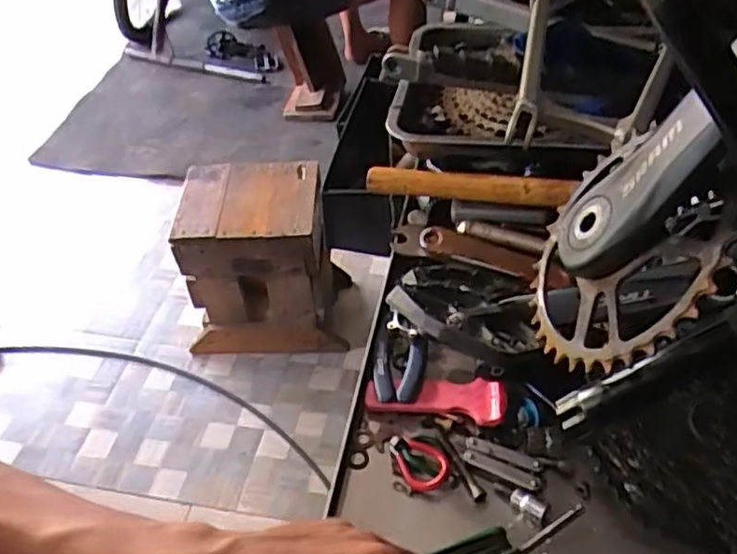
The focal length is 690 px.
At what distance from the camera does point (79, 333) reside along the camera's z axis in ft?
5.802

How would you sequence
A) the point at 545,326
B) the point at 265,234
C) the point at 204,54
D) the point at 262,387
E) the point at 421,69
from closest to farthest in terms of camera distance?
the point at 545,326 → the point at 421,69 → the point at 265,234 → the point at 262,387 → the point at 204,54

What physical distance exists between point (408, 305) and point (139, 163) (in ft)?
6.097

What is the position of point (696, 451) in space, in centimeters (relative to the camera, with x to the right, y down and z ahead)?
(24.7, 13.1, 51.2)

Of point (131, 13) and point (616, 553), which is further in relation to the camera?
point (131, 13)

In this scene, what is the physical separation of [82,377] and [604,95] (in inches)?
55.70

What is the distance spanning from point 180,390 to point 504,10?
1.156 metres

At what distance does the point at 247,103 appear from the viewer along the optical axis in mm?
2401

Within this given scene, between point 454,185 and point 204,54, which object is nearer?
point 454,185

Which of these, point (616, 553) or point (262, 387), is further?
point (262, 387)

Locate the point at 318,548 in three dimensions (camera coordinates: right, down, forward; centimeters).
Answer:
(-2.2, 11.8, 30.0)

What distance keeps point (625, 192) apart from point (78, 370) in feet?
5.287

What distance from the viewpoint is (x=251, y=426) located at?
1.554m

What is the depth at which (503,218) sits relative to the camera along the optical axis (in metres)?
0.692

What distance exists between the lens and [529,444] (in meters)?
0.545

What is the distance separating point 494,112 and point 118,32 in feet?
7.704

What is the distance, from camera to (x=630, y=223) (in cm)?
31.2

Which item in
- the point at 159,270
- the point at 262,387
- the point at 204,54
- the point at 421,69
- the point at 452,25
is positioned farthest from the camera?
the point at 204,54

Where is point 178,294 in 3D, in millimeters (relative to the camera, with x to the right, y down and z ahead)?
(-508, 48, 1847)

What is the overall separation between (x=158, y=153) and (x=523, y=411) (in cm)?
182.5

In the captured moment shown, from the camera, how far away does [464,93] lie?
2.464ft

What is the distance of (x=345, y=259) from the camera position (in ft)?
6.066

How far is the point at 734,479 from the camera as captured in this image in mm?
488
